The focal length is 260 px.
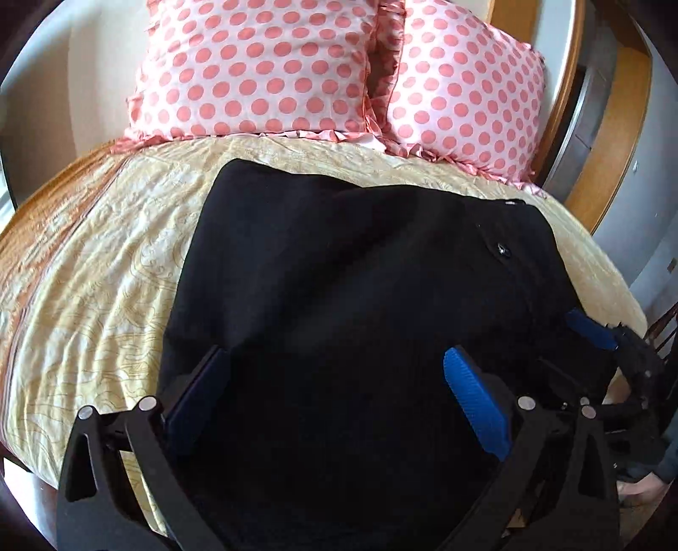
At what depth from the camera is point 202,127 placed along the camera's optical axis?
338 millimetres

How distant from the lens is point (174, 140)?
0.337 metres

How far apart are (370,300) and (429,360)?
1.65 inches

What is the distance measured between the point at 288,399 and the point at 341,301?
0.178ft

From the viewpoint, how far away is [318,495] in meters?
0.074

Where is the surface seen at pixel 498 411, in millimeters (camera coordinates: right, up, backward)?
(50, -42, -61)

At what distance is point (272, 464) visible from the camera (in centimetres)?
8.1

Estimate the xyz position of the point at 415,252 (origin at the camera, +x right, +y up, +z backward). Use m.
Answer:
(0.045, 0.014, -0.147)

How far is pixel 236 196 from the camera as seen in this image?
0.554 ft

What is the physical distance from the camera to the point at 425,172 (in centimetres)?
36.0

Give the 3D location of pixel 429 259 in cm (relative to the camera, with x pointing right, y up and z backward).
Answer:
(5.3, 1.0, -14.5)

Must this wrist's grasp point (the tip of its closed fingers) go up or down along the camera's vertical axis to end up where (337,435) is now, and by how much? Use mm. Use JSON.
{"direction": "down", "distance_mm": 31}

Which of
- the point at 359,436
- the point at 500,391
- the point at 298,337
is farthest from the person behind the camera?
the point at 298,337

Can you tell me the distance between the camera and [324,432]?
0.093m

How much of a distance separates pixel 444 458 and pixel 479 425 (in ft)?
0.110

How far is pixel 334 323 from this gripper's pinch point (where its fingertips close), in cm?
1.6

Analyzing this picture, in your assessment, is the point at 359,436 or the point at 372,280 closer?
the point at 359,436

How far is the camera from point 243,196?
0.169 metres

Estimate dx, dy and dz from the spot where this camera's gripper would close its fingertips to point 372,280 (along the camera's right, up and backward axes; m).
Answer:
(0.018, 0.033, -0.005)

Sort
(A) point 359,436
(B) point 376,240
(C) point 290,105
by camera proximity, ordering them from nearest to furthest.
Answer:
(A) point 359,436, (B) point 376,240, (C) point 290,105

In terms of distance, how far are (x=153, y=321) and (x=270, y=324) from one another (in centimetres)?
7.7

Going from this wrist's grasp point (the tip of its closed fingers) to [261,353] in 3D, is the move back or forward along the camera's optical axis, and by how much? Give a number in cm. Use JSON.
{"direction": "back", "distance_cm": 2.1}

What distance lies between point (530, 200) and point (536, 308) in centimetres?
45.1

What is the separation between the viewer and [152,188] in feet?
0.734

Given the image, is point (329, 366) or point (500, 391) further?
point (329, 366)

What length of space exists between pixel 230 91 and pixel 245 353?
0.407 m
